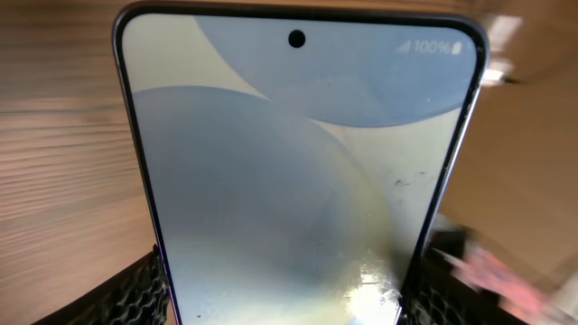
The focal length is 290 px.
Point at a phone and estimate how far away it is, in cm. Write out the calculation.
Pixel: (300, 105)
Edge pixels: (139, 162), (451, 166)
Size in the image = sqrt((451 - 139)^2 + (166 - 162)^2) = 312 px
Real size ≈ 7.7 cm
Depth = focal length * real size / size in the image = 290 * 7.7 / 312 = 7.2 cm
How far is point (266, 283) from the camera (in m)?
0.091
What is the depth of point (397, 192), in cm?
7.5
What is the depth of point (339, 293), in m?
0.093
